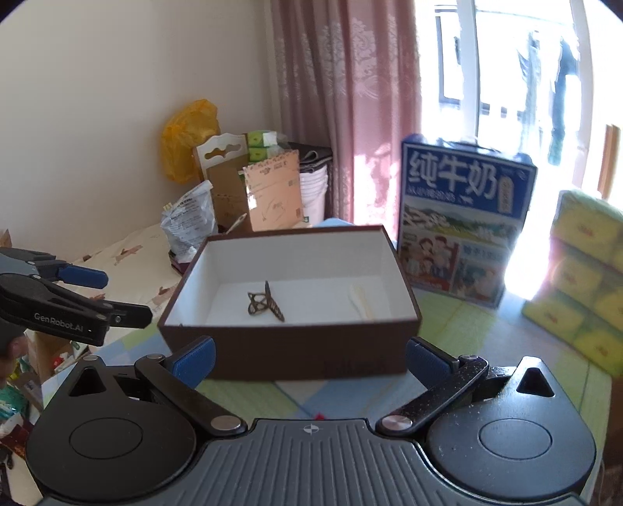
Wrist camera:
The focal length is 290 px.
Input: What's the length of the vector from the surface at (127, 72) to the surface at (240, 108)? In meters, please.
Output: 0.848 metres
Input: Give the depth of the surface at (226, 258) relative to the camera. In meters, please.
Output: 0.566 metres
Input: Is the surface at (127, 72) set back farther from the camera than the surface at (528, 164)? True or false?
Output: true
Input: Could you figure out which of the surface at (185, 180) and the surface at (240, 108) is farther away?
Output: the surface at (240, 108)
